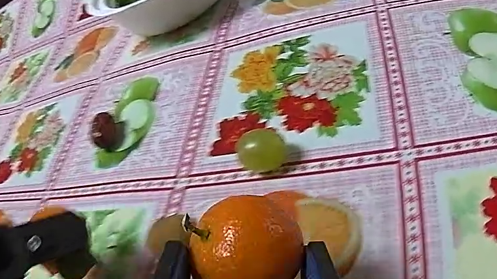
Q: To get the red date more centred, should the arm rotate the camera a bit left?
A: yes
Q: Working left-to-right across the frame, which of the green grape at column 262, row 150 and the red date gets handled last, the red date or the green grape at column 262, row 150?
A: the green grape
